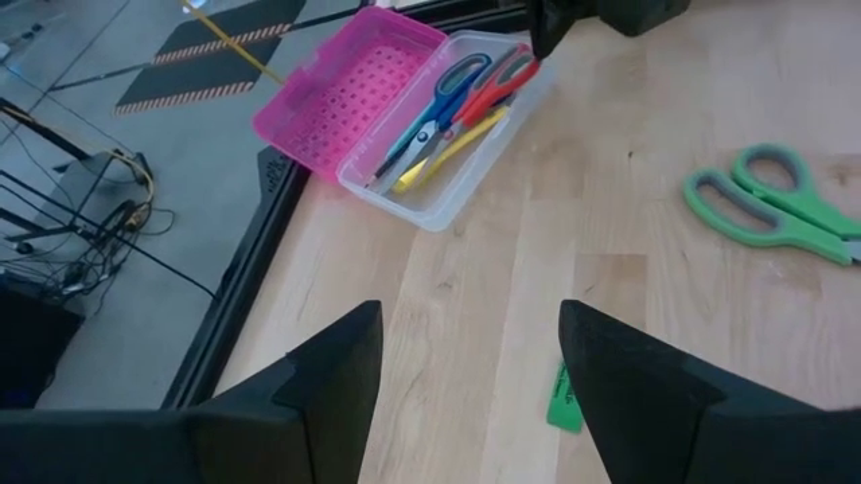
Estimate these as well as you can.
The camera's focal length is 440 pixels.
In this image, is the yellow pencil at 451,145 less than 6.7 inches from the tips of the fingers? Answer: no
